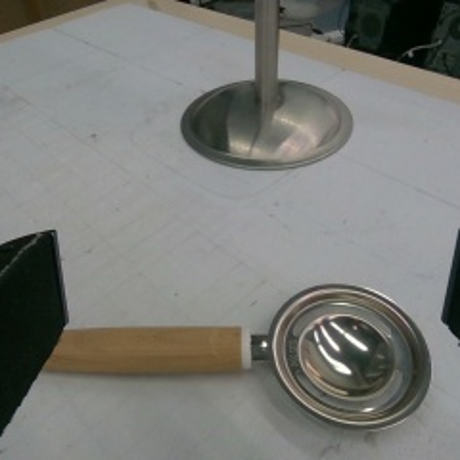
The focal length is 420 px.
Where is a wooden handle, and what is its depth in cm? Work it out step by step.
Location: (117, 349)
Edge pixels: (147, 328), (147, 372)
Size in the image = 372 - 328 = 44 px
Physical size ≈ 2.0 cm
Depth = focal length × physical size / size in the image = 420 × 2.0 / 44 = 19.1 cm
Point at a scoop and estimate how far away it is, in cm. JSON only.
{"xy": [342, 345], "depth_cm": 19.5}
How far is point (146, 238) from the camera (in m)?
0.27
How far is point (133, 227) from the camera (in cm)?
27.8
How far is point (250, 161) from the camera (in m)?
0.32
